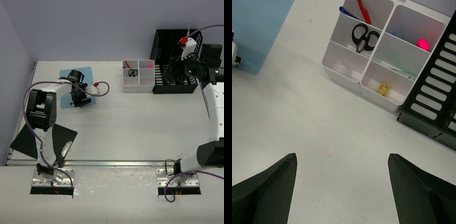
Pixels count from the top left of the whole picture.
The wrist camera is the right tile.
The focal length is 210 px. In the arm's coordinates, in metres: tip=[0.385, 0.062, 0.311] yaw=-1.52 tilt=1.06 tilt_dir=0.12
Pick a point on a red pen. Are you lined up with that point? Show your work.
Red pen: pixel (363, 7)
Spot straight below the gripper: (363, 167)
Offset right in the picture ≈ 0.014 m
Offset up in the picture ≈ 0.302 m
Picture right, in the arm's axes = (cos(yaw), sin(yaw)) = (cos(-1.52), sin(-1.52)) = (0.051, -0.999)
Picture up, in the arm's axes = (-sin(yaw), cos(yaw)) = (0.999, 0.051)
Move = offset right × picture right + offset up × picture up = 0.014 × (0.051, -0.999) + 0.302 × (0.999, 0.051) = (0.302, 0.001) m
Goal = tip + move = (0.385, 0.062) + (0.302, 0.001) = (0.687, 0.063) m
Distance to move = √(0.302² + 0.001²) = 0.302 m
Lined up (within 0.02 m)? 0.302 ≥ 0.02, so no
